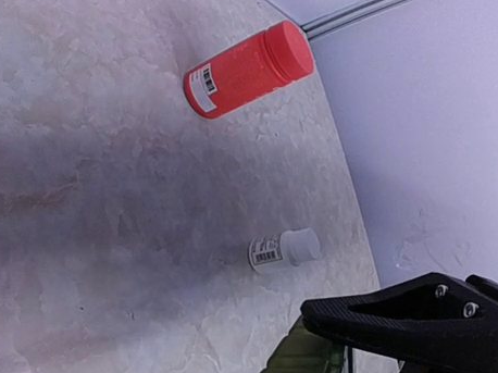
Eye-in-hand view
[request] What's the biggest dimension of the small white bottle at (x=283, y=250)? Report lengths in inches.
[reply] The estimate for the length of the small white bottle at (x=283, y=250) is 2.6 inches.
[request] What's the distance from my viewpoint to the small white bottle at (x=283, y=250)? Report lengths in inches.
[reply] In camera coordinates, the small white bottle at (x=283, y=250) has a depth of 13.1 inches.
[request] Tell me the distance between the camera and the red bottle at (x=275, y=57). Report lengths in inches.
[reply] The red bottle at (x=275, y=57) appears at a camera distance of 11.1 inches.
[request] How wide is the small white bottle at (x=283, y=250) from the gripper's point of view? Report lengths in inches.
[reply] In reality, the small white bottle at (x=283, y=250) is 1.2 inches wide.
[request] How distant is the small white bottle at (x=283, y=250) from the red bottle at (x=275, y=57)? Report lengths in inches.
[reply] The actual distance between the red bottle at (x=275, y=57) and the small white bottle at (x=283, y=250) is close to 6.4 inches.
